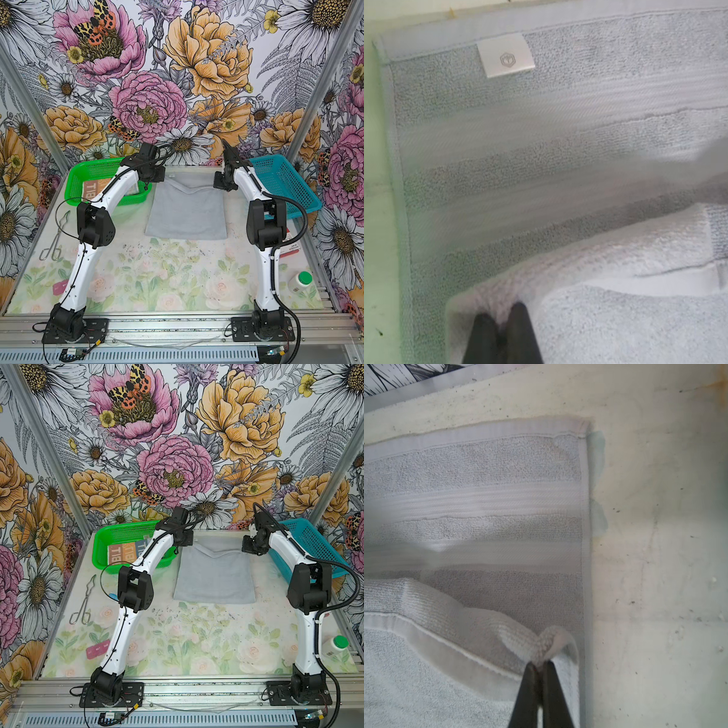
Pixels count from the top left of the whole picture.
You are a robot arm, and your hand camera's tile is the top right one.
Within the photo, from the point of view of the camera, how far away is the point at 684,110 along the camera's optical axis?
24.4 cm

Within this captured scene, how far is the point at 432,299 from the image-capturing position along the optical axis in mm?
193

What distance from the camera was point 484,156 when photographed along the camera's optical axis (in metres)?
0.20

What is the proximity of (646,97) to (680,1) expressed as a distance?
0.07 meters

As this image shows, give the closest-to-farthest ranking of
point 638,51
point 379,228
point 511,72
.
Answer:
point 379,228
point 511,72
point 638,51

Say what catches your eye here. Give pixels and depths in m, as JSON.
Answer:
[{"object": "grey towel", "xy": [607, 113], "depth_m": 0.227}]

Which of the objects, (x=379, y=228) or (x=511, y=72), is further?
(x=511, y=72)

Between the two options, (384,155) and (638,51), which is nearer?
(384,155)

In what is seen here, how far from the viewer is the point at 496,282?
106mm

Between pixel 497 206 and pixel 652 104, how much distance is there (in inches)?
4.81

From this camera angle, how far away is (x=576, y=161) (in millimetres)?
219

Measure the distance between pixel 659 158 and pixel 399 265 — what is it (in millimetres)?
171

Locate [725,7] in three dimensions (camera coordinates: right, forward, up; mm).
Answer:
(130, 257, 121)

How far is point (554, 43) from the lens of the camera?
217 millimetres

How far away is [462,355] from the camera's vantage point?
107mm

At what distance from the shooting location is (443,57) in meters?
0.20

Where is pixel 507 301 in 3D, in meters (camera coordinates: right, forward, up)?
(-0.012, 0.100, -0.031)

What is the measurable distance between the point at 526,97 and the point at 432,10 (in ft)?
0.25
